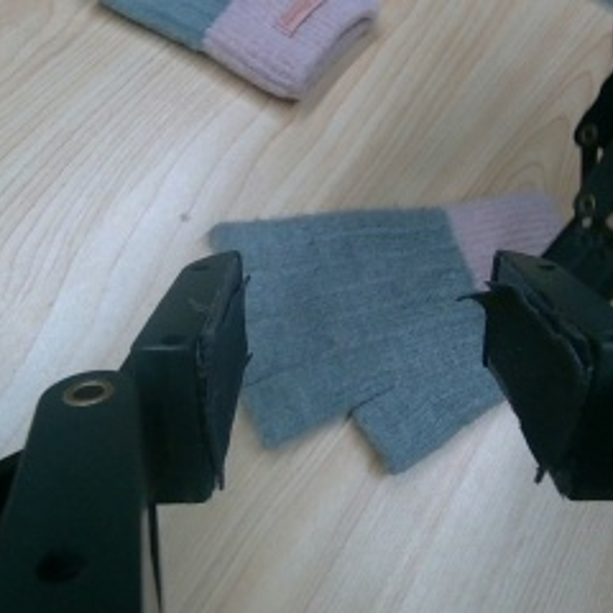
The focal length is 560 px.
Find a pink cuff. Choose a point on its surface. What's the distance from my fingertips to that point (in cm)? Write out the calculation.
Where the fingertips would meet: pixel (379, 316), depth ≈ 11.2 cm
Pink cuff: pixel (279, 39), depth ≈ 25.5 cm
Ahead = object depth - fingertip depth = 25.5 - 11.2 = 14.3 cm
Right of the fingertips ≈ -3.3 cm
Down from the fingertips ≈ -12.5 cm
Distance = √(ahead² + right² + down²) = √(14.3² + (-3.3)² + (-12.5)²) = 19.3 cm
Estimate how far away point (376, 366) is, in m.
0.218
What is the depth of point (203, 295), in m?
0.094
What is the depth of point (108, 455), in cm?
6.3
